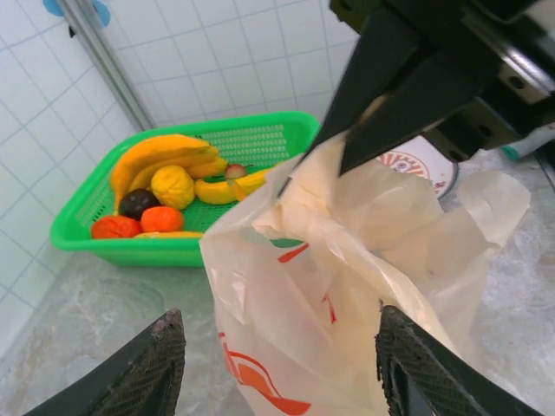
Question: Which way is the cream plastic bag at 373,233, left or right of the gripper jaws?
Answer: Right

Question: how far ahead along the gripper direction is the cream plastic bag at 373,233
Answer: 7.8 centimetres

